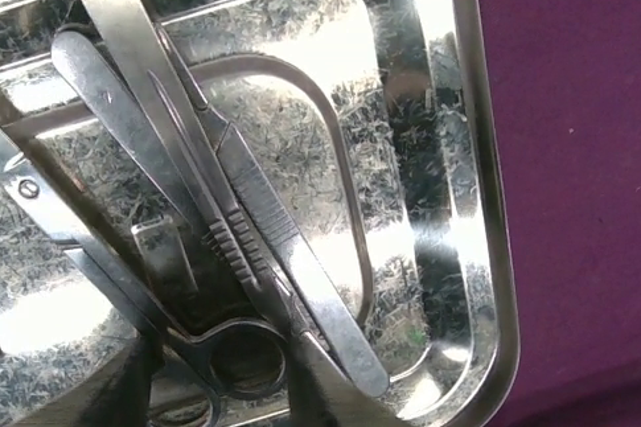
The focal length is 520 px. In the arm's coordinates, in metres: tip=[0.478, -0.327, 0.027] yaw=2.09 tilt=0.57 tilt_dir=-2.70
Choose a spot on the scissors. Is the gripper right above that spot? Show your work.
Scissors: pixel (33, 188)
Going straight down, the gripper lands at: (220, 343)
Error right in the image ~ -0.047 m
Error up in the image ~ 0.044 m
Image right, in the arm's axes = (cos(yaw), sin(yaw)) = (cos(2.09), sin(2.09)) = (-0.496, 0.868)
Image up, in the arm's axes = (-sin(yaw), cos(yaw)) = (-0.868, -0.496)
Move = error right * image right + error up * image up = -0.047 * (-0.496, 0.868) + 0.044 * (-0.868, -0.496) = (-0.015, -0.063) m
Target = tip + move = (0.478, -0.327) + (-0.015, -0.063) = (0.463, -0.390) m
Length of the move = sqrt((-0.015)**2 + (-0.063)**2) = 0.065 m
Lined up (within 0.02 m)? 0.065 >= 0.02, so no
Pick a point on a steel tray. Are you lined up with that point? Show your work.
Steel tray: pixel (374, 16)
Going straight down, the gripper lands at: (220, 343)
Error right in the image ~ 0.040 m
Error up in the image ~ 0.088 m
Image right, in the arm's axes = (cos(yaw), sin(yaw)) = (cos(2.09), sin(2.09)) = (-0.496, 0.868)
Image up, in the arm's axes = (-sin(yaw), cos(yaw)) = (-0.868, -0.496)
Move = error right * image right + error up * image up = 0.040 * (-0.496, 0.868) + 0.088 * (-0.868, -0.496) = (-0.096, -0.009) m
Target = tip + move = (0.478, -0.327) + (-0.096, -0.009) = (0.382, -0.336) m
Length of the move = sqrt((-0.096)**2 + (-0.009)**2) = 0.096 m
Lined up (within 0.02 m)? 0.096 >= 0.02, so no
